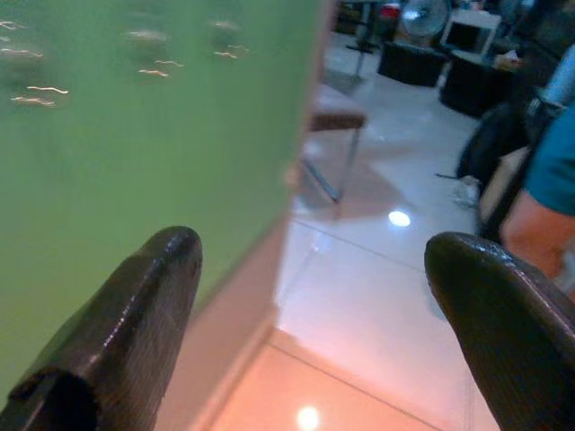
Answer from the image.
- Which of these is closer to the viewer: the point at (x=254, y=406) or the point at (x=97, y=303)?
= point at (x=97, y=303)
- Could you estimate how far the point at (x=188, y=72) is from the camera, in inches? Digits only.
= 10.9
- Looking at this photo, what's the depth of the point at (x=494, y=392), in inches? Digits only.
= 2.9
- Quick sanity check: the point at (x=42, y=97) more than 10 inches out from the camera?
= no
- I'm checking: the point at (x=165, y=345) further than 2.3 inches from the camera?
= yes
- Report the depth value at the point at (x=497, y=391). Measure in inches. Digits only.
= 2.9
